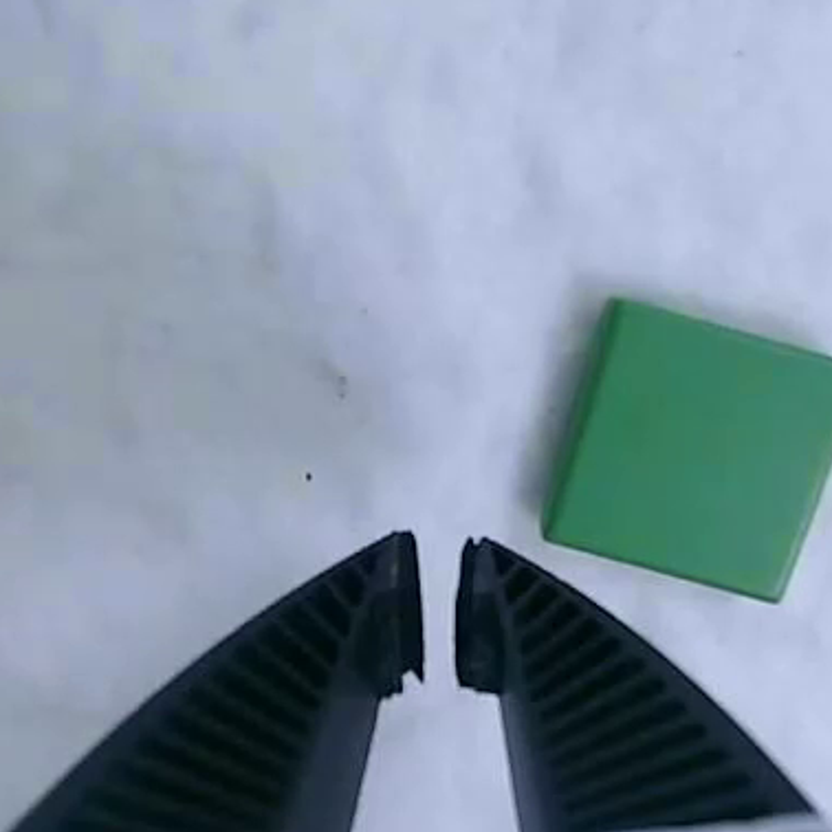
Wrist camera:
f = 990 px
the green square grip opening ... 4 cm
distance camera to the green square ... 14 cm
